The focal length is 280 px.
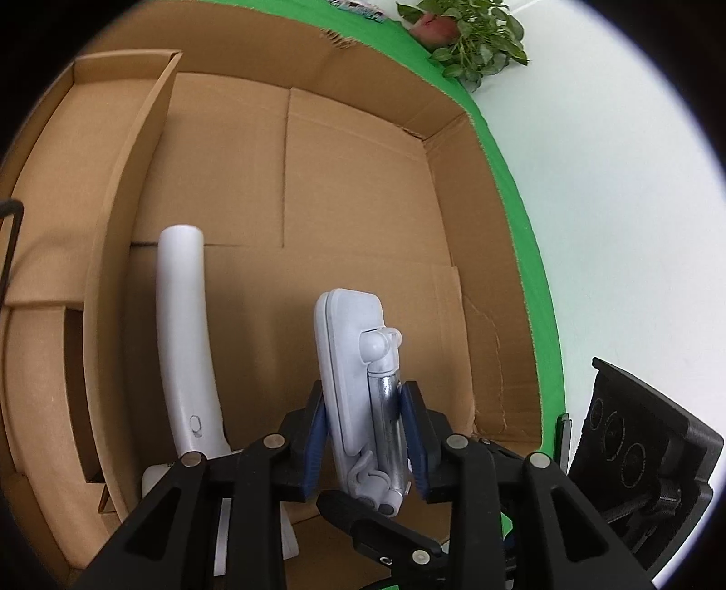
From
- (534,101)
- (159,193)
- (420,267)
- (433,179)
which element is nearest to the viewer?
(159,193)

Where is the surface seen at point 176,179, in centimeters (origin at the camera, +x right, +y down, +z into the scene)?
(-11.1, -7.9, 12.2)

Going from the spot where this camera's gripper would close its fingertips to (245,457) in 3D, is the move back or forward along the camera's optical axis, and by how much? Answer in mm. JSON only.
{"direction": "back", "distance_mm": 63}

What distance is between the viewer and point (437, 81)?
0.459m

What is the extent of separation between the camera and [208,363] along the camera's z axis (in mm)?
96

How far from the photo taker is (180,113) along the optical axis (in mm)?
124

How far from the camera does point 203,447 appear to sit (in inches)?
3.23

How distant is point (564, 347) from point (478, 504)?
629 mm

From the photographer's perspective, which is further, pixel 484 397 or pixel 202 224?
pixel 484 397

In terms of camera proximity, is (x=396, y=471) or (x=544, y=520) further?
(x=396, y=471)

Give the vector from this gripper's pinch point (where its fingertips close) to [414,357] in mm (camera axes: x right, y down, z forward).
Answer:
(36, -2, 72)

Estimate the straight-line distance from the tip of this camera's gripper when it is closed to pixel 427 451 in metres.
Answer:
0.059

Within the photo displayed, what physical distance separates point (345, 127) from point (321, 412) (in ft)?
0.762

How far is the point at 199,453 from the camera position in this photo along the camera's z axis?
0.222 feet

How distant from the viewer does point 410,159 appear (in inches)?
10.12

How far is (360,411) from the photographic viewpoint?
10.4cm

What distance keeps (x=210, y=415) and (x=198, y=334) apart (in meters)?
0.032

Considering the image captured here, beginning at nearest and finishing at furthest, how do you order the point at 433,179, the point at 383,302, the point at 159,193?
the point at 159,193
the point at 383,302
the point at 433,179

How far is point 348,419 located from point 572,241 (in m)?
0.640

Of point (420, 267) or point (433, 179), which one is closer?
point (420, 267)

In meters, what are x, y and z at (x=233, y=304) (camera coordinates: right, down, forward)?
(-0.069, -0.005, 0.135)

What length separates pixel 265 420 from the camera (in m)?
0.132

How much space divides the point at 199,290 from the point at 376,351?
0.077m

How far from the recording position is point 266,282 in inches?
5.83

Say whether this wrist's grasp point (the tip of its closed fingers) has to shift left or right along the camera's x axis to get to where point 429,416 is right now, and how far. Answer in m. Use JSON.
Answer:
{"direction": "right", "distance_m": 0.023}

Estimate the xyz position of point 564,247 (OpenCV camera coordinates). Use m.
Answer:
(0.450, -0.151, 0.500)

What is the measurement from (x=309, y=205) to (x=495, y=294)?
17.1 centimetres
